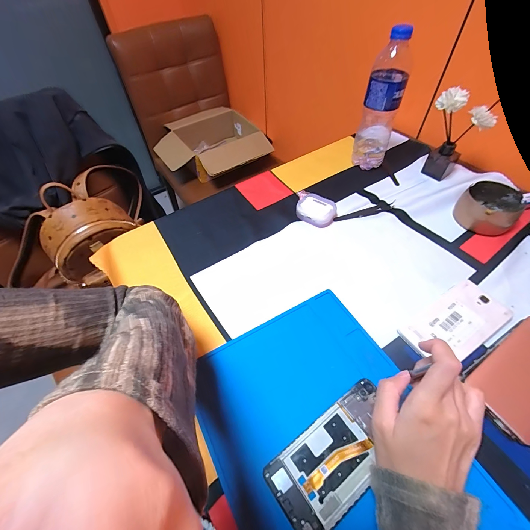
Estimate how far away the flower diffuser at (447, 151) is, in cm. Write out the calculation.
Edges: (486, 106), (423, 174)
True span: about 16.8 cm
Span in pixels = sqrt((486 - 423)^2 + (174 - 106)^2) = 93 px
Focal length: about 280 px
Distance = focal length * true span / span in pixels = 280 * 16.8 / 93 = 50.6 cm
